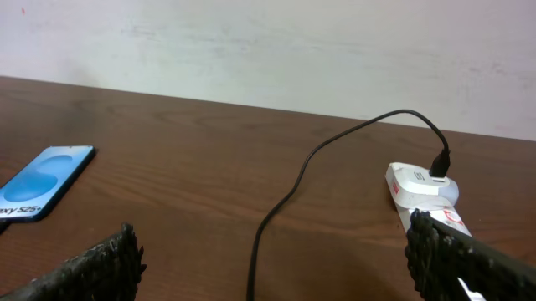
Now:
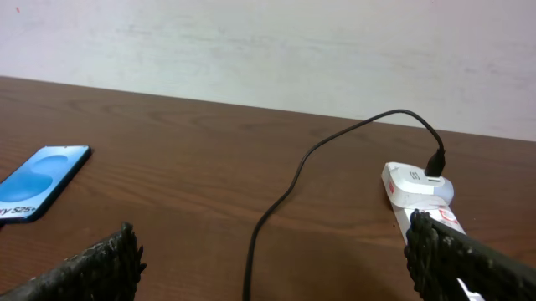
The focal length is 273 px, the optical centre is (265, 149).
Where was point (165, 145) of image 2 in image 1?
[169, 145]
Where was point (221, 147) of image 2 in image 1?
[224, 147]
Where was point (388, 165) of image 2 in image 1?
[392, 165]
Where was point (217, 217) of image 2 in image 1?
[221, 217]
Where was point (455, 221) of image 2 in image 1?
[460, 222]
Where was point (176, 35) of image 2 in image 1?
[179, 35]
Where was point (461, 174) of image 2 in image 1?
[466, 174]
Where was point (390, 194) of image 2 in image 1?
[394, 194]
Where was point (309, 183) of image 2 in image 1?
[313, 183]
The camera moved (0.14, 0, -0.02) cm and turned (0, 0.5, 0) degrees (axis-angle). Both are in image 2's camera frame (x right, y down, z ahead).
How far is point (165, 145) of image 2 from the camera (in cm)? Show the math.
Same point in image 1: (169, 145)
Lens distortion: small
Corrected for the turn = (169, 145) rotated by (0, -0.5, 0) degrees = (166, 145)
Shift in x = 166 − 165 = 1 px, too small to triangulate
Depth by eye ≈ 46.3 cm
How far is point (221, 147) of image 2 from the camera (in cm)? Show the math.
Same point in image 1: (224, 147)
Lens distortion: small
Corrected for the turn = (224, 147) rotated by (0, -0.5, 0) degrees = (222, 147)
Shift in x = 222 − 221 = 1 px, too small to triangulate
Depth by eye ≈ 46.8 cm
